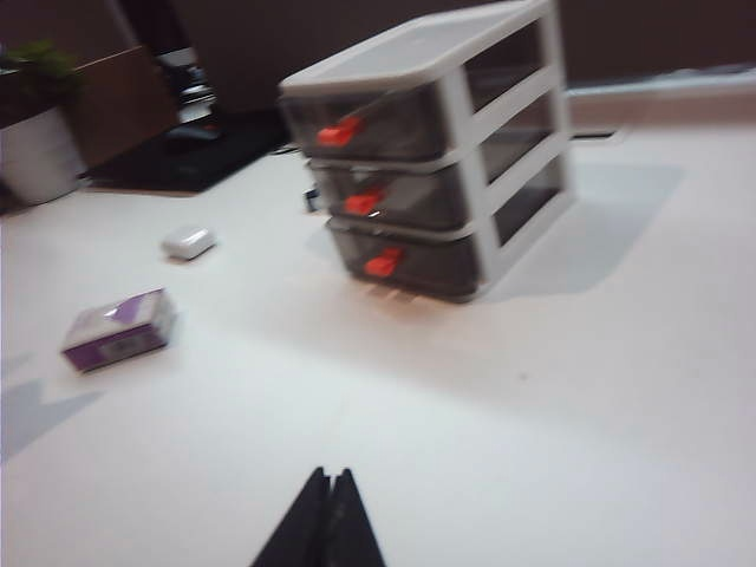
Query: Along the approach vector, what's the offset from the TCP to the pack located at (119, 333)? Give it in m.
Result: 0.268
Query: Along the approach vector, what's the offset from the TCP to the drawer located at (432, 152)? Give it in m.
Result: 0.248
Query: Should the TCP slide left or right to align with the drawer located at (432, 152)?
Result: right
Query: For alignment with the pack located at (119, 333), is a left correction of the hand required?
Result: yes
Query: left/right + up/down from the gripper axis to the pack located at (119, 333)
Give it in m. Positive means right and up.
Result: -0.201, -0.170
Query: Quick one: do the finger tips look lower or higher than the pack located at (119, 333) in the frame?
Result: lower
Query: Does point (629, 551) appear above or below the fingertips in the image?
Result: below
